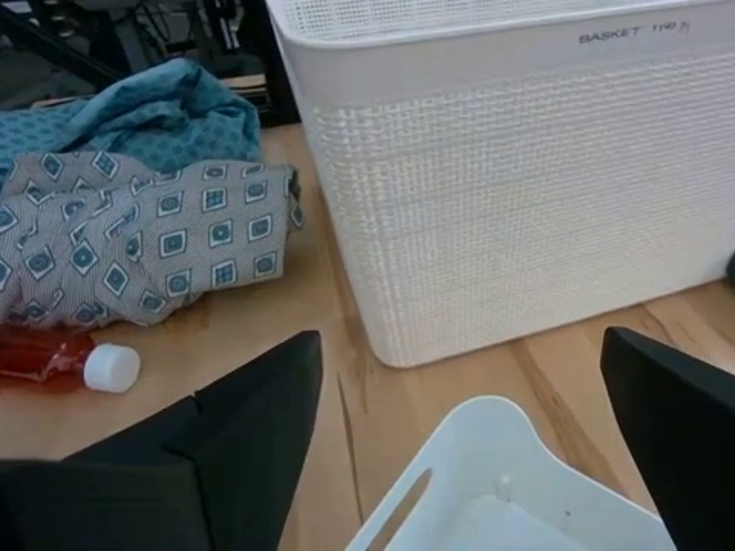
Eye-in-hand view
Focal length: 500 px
Q: how much do i slide the jaws over and up or down so they're lined up on the white cap at 112,368
Use a full sentence.
A: Aiming the tool tip at the white cap at 112,368 without moving forward requires 212mm to the left and 110mm down.
Q: What lateral and vertical jog brings the TCP onto the line toward the red bottle? Use a full sentence.
A: Depth aside, aligning with the red bottle needs a move of 255mm to the left and 109mm down.
Q: How far in the gripper's pointing direction does the white cap at 112,368 lie beyond the fingertips? Use a full sentence.
A: To be level with the white cap at 112,368, the gripper must still advance 179mm.
Q: How far to go forward till I'm level with the red bottle? Use a full sentence.
A: The red bottle lies ahead of the gripper tips, along the gripper axis, by 186mm.
